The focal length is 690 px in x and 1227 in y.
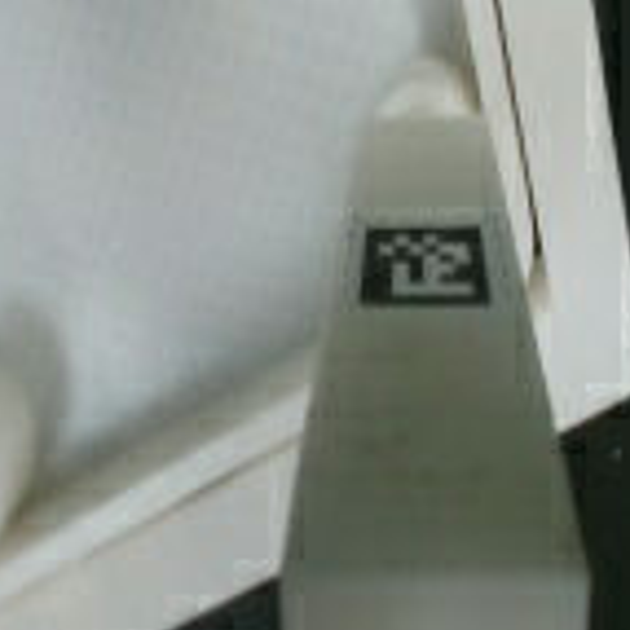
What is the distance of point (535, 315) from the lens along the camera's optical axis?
179mm

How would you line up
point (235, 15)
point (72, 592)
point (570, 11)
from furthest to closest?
point (72, 592)
point (235, 15)
point (570, 11)

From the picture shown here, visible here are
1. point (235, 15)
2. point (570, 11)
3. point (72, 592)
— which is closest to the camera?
point (570, 11)

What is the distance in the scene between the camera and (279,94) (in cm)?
21.2

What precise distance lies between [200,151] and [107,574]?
80mm

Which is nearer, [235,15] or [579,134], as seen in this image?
[579,134]

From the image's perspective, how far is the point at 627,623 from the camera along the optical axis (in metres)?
0.221

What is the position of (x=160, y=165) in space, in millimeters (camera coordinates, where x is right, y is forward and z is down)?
(-48, 224, -26)

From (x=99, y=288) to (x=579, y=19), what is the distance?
0.157 m

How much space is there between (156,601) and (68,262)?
69 mm

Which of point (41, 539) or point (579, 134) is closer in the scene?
point (579, 134)

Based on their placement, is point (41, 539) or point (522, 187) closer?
point (522, 187)

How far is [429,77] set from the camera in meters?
0.188

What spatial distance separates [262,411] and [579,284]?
0.300 ft

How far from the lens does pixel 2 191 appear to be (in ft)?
0.783

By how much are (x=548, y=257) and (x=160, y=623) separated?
0.135 metres

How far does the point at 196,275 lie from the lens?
0.229 metres

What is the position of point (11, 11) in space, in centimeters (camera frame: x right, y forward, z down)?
(-9.3, 22.6, -5.2)

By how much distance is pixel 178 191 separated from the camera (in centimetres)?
22.5

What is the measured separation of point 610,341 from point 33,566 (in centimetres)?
18.0

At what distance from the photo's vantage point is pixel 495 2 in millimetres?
169

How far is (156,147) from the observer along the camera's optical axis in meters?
0.224

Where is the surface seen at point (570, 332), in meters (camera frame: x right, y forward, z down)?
(0.067, 0.178, 0.003)
